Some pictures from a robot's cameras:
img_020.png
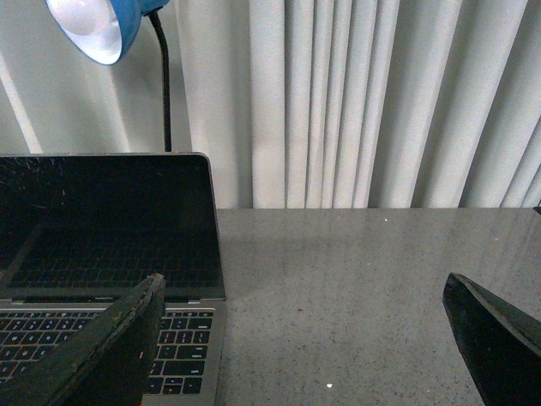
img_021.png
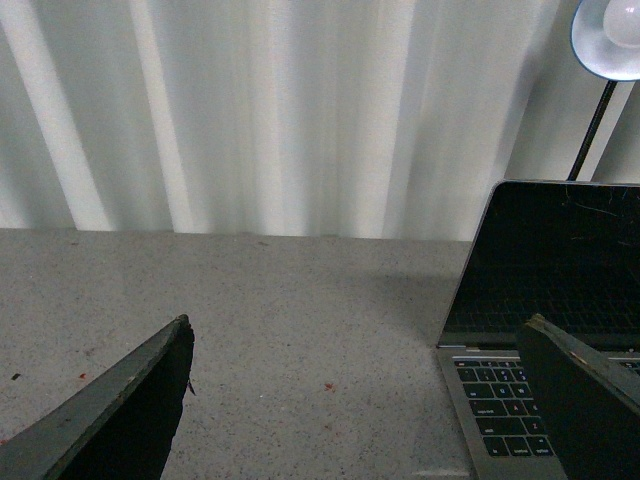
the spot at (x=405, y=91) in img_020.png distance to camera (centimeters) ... 54.0
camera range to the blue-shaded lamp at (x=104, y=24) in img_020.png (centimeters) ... 36.2
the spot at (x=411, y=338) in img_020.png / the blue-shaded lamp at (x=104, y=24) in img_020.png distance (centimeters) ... 48.1
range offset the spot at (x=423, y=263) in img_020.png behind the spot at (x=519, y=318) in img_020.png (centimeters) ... 41.7
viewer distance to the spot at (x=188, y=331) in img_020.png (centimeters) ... 38.3
